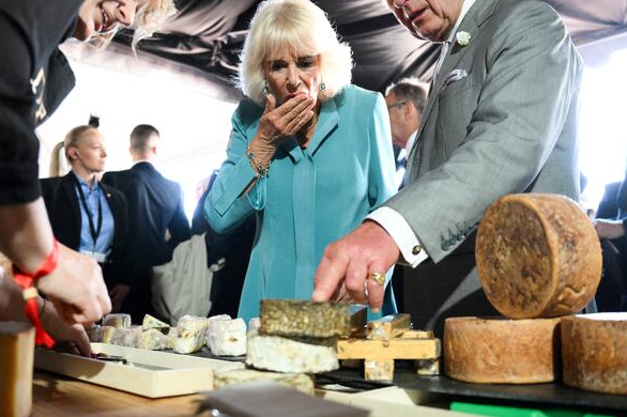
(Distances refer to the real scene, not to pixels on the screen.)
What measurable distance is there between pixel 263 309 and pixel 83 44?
3.65m

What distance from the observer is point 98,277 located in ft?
3.57

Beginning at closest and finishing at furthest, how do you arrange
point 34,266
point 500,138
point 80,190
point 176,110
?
point 34,266, point 500,138, point 80,190, point 176,110

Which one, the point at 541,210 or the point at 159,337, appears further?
the point at 159,337

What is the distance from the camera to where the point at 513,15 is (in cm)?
164

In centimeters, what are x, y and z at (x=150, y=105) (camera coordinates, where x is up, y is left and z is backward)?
(92, 145, -550)

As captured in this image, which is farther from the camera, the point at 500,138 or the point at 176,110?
the point at 176,110

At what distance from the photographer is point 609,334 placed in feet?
3.31

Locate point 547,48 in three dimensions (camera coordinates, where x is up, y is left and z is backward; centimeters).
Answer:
(39, -57, -154)

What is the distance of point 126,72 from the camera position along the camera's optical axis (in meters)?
4.43

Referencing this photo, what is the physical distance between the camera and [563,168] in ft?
5.33

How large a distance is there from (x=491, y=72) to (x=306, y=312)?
0.81 metres

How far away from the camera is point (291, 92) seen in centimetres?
233

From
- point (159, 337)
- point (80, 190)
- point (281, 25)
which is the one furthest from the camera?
point (80, 190)

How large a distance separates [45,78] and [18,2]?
1.52 ft

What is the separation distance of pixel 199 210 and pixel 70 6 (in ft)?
9.84

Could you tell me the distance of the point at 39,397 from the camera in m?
1.14

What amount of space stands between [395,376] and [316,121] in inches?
52.3

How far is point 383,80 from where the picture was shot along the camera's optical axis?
5259 millimetres

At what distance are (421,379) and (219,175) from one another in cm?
137

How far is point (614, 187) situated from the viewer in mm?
4110

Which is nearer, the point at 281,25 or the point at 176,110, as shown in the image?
the point at 281,25

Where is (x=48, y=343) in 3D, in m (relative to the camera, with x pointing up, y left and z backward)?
(-0.24, 0.47, -1.12)
